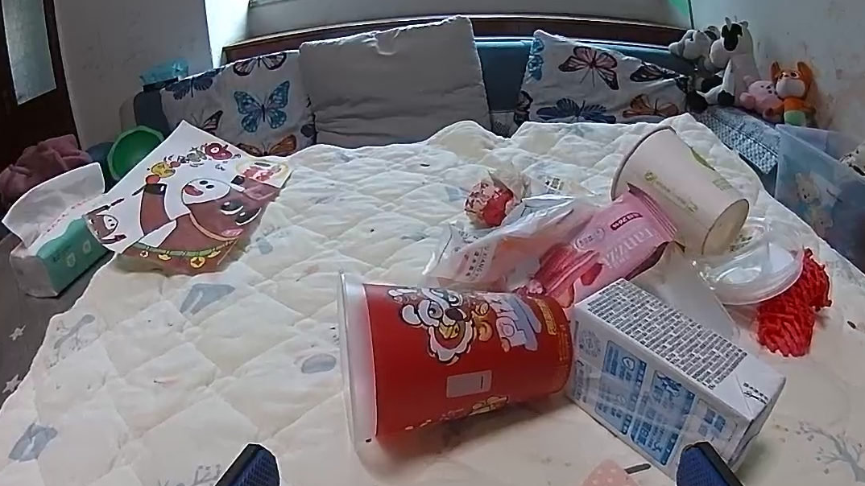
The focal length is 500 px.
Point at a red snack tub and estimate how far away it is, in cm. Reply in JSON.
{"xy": [460, 362], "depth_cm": 22.8}
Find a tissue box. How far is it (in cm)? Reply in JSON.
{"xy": [60, 245], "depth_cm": 39.2}
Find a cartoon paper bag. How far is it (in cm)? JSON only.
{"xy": [193, 205], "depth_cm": 47.8}
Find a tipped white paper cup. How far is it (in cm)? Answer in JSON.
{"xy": [684, 187], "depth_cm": 30.5}
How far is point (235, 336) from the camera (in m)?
0.338
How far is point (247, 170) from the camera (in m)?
0.567
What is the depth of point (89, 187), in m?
0.451
